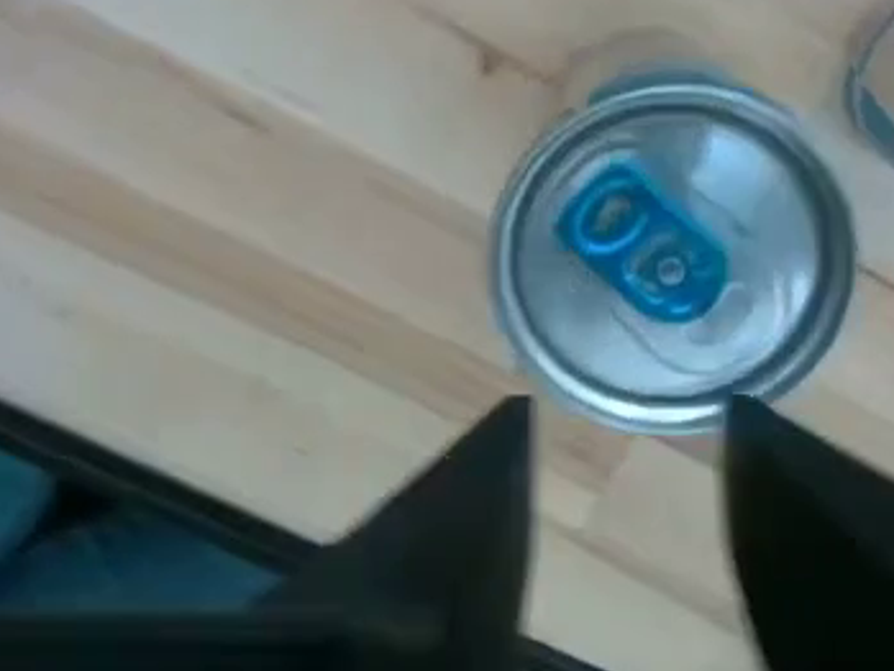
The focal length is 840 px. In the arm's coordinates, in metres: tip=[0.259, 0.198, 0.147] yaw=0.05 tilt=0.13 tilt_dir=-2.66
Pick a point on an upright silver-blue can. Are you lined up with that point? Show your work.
Upright silver-blue can: pixel (674, 262)
Going straight down, the gripper lands at: (645, 369)
Error right in the picture ≈ 0.004 m
Error up in the picture ≈ 0.018 m
Picture right, in the arm's axes = (cos(yaw), sin(yaw)) = (cos(0.05), sin(0.05)) = (0.999, 0.050)
Picture up, in the arm's axes = (-sin(yaw), cos(yaw)) = (-0.050, 0.999)
Move = error right × picture right + error up × picture up = 0.004 × (0.999, 0.050) + 0.018 × (-0.050, 0.999) = (0.003, 0.018) m
New position = tip + move = (0.259, 0.198) + (0.003, 0.018) = (0.262, 0.216) m
Length of the move = √(0.003² + 0.018²) = 0.018 m
Lined up (within 0.02 m)? 0.018 < 0.02, so yes
